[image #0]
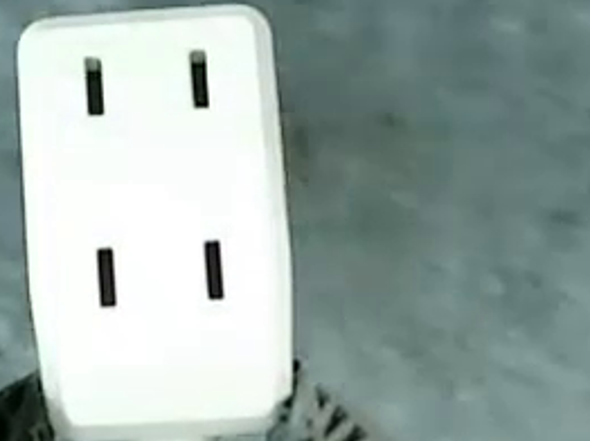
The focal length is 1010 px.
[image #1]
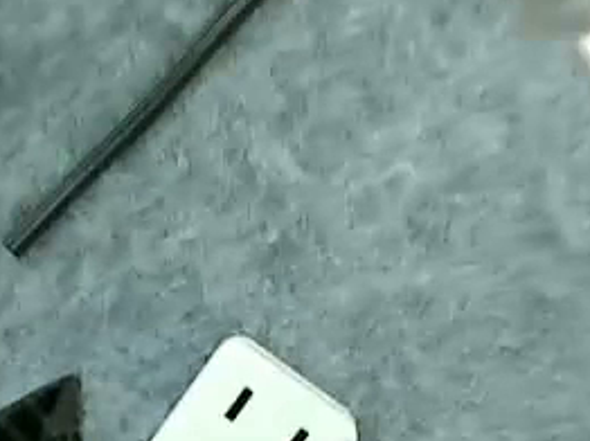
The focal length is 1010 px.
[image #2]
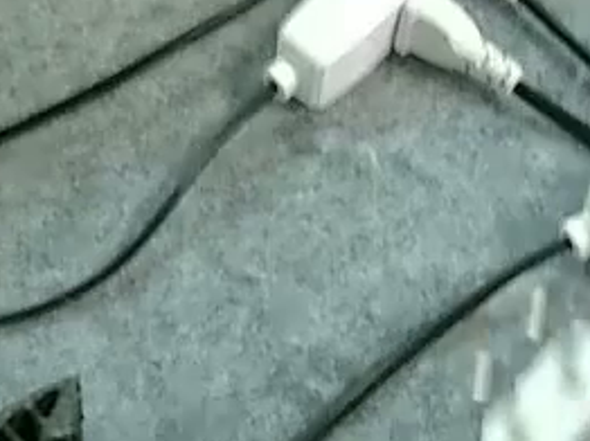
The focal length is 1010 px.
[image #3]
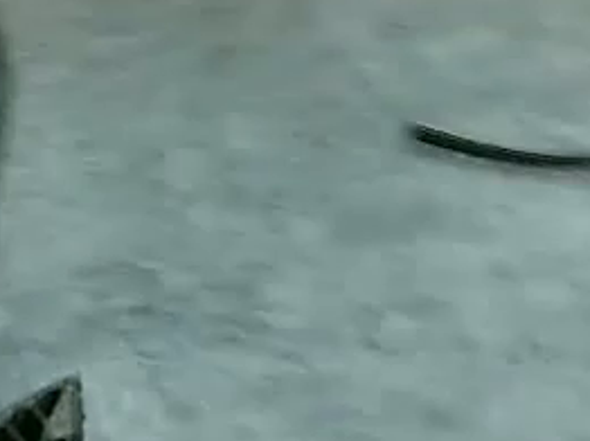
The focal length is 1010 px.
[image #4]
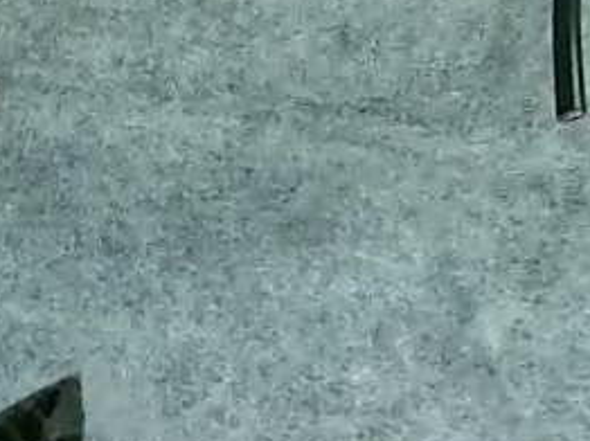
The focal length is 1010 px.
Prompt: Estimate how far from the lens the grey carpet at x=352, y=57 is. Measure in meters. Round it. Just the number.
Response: 0.21

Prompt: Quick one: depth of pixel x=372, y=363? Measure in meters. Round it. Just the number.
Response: 0.20

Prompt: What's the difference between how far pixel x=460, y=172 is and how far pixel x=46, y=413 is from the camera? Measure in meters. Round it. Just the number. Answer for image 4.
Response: 0.08

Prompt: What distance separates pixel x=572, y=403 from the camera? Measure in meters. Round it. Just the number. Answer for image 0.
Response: 0.18

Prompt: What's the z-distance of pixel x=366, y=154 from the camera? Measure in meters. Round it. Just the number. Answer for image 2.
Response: 0.30

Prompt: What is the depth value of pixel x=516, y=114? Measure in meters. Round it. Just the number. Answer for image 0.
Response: 0.16

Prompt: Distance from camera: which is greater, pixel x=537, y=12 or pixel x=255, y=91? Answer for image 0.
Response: pixel x=537, y=12

